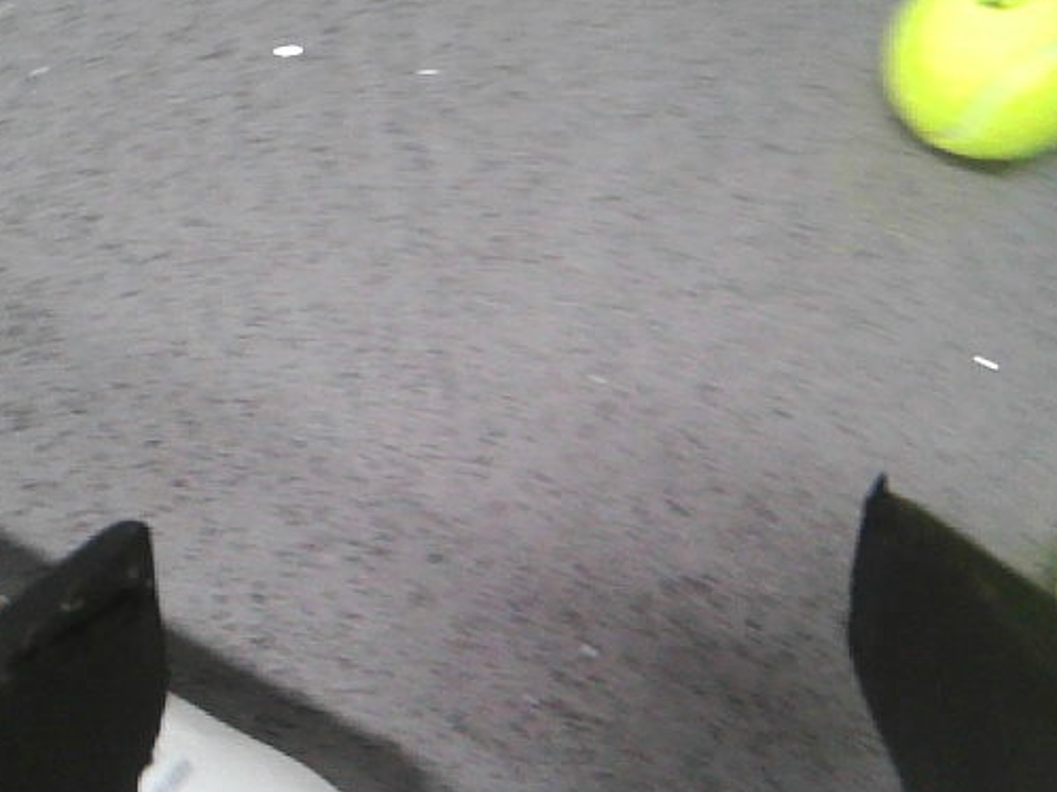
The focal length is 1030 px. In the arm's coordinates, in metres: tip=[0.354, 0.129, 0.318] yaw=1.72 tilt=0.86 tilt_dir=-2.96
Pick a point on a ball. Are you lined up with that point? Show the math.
Ball: pixel (1005, 58)
Spot straight below the gripper: (544, 748)
Offset right in the image ~ 0.149 m
Offset up in the image ~ 0.181 m
Image right, in the arm's axes = (cos(yaw), sin(yaw)) = (cos(1.72), sin(1.72)) = (-0.149, 0.989)
Image up, in the arm's axes = (-sin(yaw), cos(yaw)) = (-0.989, -0.149)
Move = offset right * image right + offset up * image up = 0.149 * (-0.149, 0.989) + 0.181 * (-0.989, -0.149) = (-0.201, 0.120) m
Target = tip + move = (0.354, 0.129) + (-0.201, 0.120) = (0.153, 0.249) m
Length of the move = sqrt((-0.201)**2 + 0.120**2) = 0.234 m
Lined up (within 0.02 m)? 0.234 >= 0.02, so no
